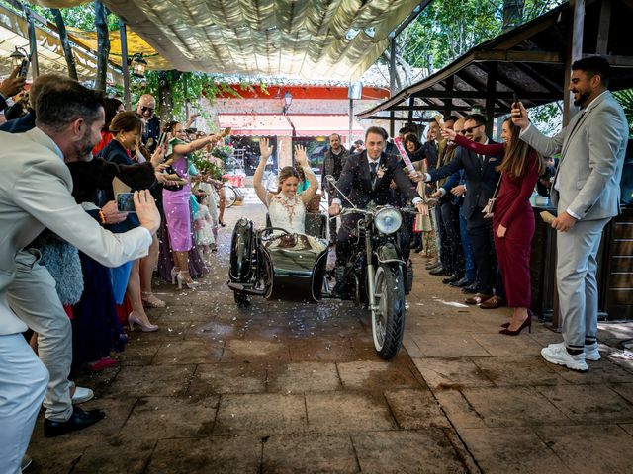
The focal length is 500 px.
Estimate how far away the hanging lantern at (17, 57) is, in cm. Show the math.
Opposite edges: (17, 46), (17, 66)
True size: about 26.0 cm
Size in pixels = 66 - 46 = 20 px
Depth = focal length * true size / size in pixels = 500 * 26.0 / 20 = 650.0 cm
